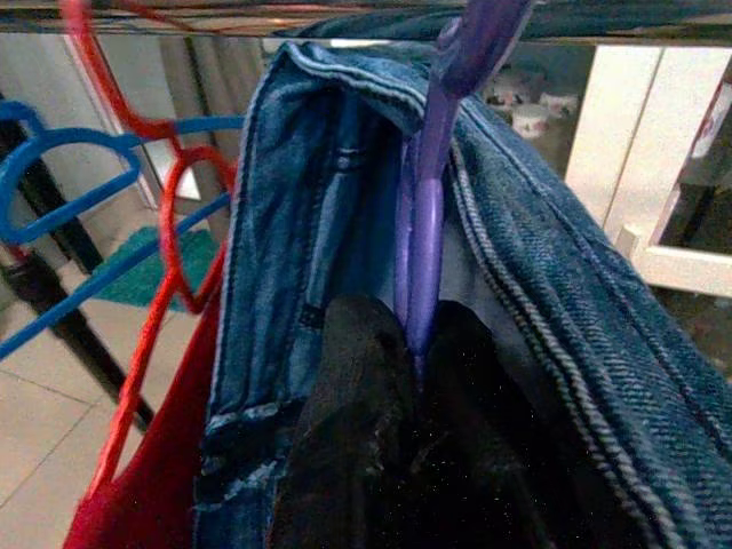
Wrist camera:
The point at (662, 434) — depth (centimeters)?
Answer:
About 6.1cm.
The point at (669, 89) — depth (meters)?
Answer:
I'd say 0.443m.
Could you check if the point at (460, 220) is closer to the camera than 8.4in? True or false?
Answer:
true
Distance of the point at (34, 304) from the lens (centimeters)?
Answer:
The point at (34, 304) sits about 33.4cm away.
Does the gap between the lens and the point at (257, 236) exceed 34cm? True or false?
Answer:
false
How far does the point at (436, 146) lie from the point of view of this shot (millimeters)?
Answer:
The point at (436, 146) sits about 75mm away.
